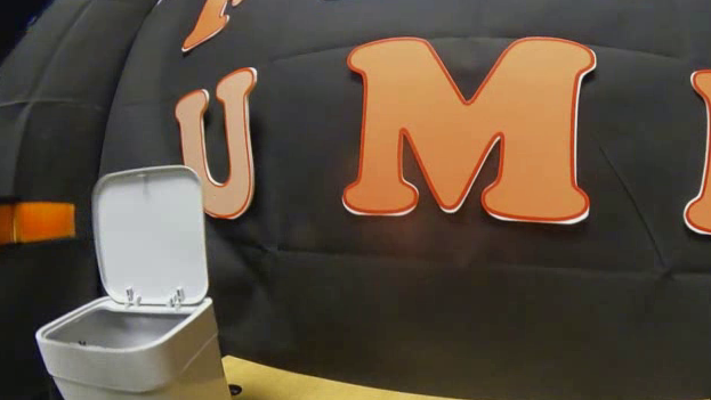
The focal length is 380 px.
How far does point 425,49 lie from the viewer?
495 millimetres

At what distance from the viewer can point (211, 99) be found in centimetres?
69.0

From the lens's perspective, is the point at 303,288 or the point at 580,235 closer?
the point at 580,235

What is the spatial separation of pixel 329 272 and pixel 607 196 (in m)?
0.443

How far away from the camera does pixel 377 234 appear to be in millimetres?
541

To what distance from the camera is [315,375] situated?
0.636 metres

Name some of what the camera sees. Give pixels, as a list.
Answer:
- white desktop bin (140, 396)

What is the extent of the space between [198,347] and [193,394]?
0.196ft

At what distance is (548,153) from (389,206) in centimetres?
23.7

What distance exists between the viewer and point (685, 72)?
1.109 feet

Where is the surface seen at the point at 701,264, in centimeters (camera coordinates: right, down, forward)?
(48.3, 8.3, 33.7)

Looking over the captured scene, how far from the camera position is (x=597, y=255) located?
1.338 ft

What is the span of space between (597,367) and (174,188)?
2.221ft

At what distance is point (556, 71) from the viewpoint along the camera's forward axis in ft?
1.369

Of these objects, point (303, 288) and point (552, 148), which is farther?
point (303, 288)

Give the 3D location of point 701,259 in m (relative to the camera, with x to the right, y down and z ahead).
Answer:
(0.481, 0.073, 0.337)

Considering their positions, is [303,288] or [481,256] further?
[303,288]

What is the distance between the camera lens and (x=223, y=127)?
2.210ft
